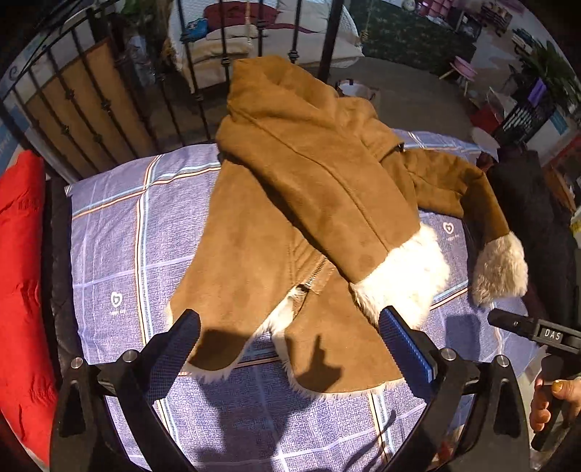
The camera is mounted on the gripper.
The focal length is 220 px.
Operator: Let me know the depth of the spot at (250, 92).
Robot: The spot at (250, 92) is at a depth of 27.2 cm.
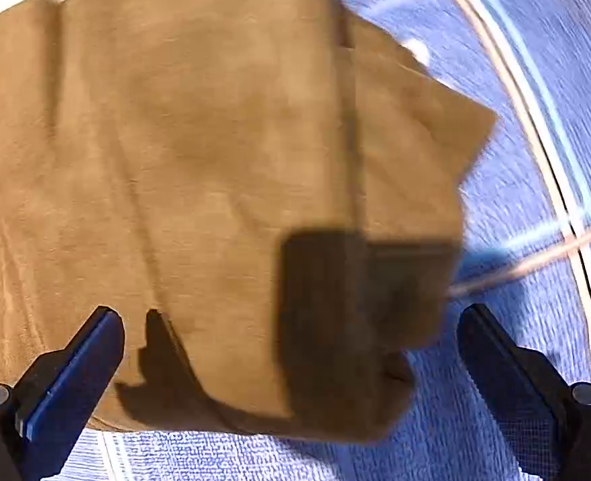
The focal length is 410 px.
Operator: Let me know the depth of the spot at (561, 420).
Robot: The spot at (561, 420) is at a depth of 6.6 cm.
